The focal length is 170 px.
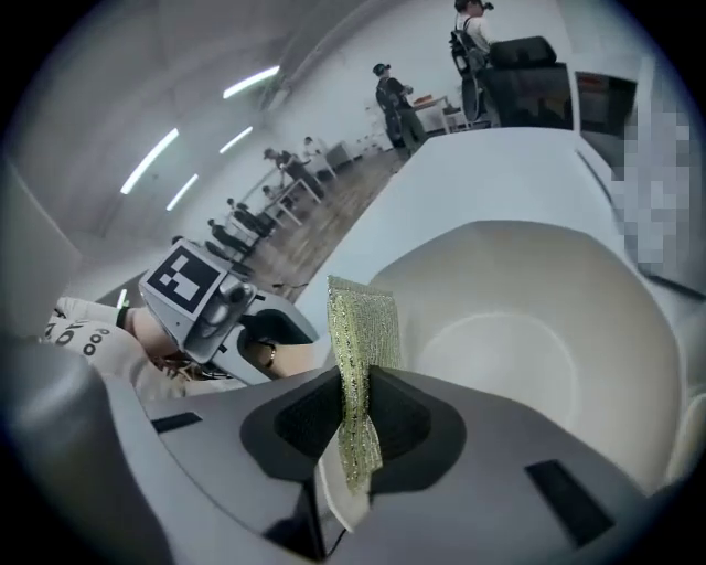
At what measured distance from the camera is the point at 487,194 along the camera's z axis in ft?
0.906

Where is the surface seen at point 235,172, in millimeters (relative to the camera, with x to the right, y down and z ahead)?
(-3292, -2982, 3373)

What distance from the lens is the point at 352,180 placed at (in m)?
3.196

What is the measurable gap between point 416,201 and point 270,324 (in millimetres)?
419

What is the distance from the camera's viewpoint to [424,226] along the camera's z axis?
1.068ft

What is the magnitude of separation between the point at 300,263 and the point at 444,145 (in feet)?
7.340

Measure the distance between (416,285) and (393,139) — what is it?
4.205 metres

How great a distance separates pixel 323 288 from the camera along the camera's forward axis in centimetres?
39.8

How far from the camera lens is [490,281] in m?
0.177

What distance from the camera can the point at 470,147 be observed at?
0.405 metres

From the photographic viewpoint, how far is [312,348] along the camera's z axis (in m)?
0.184

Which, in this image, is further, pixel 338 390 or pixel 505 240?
pixel 505 240

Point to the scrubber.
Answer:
(364, 331)

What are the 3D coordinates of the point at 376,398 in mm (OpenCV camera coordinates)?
(10, 67, 88)

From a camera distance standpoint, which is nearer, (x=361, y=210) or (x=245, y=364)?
(x=245, y=364)

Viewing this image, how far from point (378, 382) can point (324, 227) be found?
8.876ft

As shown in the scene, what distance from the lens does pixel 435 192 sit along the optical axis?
14.56 inches

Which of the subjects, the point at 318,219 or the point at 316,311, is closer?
the point at 316,311
